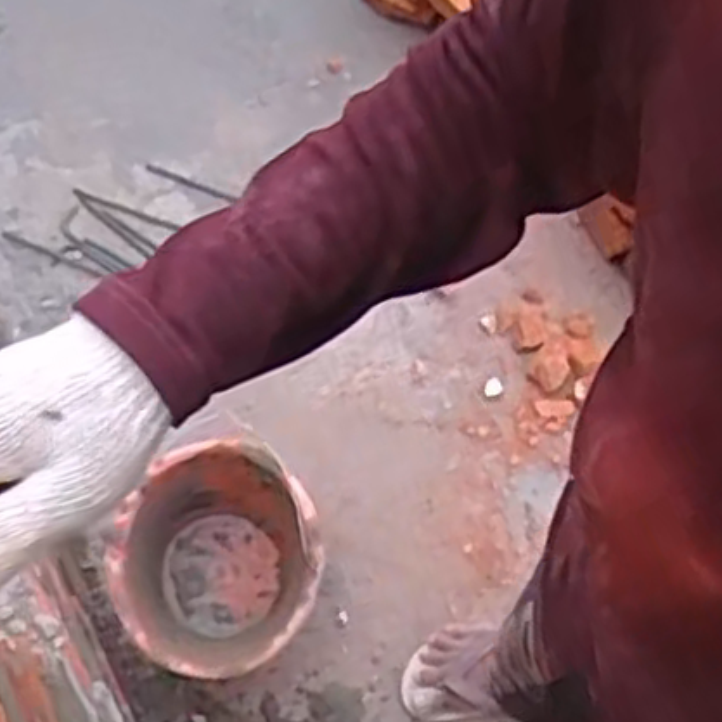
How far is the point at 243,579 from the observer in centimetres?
139.1

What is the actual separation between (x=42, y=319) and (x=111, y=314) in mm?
1079

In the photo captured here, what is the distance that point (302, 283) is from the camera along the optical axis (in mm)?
473

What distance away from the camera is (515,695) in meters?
0.85

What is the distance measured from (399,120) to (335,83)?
1.15 meters

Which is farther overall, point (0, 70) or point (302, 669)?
point (0, 70)

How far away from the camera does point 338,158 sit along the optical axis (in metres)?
0.48

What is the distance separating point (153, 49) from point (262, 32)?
15.3 cm

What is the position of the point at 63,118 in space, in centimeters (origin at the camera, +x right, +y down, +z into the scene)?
(-40.3, -32.8, 155.8)

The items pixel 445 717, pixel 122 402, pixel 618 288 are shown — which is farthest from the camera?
pixel 618 288

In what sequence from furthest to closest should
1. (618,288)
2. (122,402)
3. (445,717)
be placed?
(618,288) > (445,717) > (122,402)

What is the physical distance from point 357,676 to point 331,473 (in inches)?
9.66

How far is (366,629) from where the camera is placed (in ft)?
4.51

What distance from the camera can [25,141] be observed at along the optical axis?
60.67 inches

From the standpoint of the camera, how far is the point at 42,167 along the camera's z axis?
153.3 cm

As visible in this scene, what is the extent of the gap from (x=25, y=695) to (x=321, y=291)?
0.53m

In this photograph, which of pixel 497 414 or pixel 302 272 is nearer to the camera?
pixel 302 272

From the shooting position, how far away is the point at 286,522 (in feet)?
4.64

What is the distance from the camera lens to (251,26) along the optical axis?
1.62 metres

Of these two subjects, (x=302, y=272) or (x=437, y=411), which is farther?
(x=437, y=411)

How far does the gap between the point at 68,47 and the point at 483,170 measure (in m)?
1.26

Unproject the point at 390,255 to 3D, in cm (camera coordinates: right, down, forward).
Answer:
(1.2, -4.3, 48.1)

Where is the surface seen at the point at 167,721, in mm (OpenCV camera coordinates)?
(-228, 425, 1326)
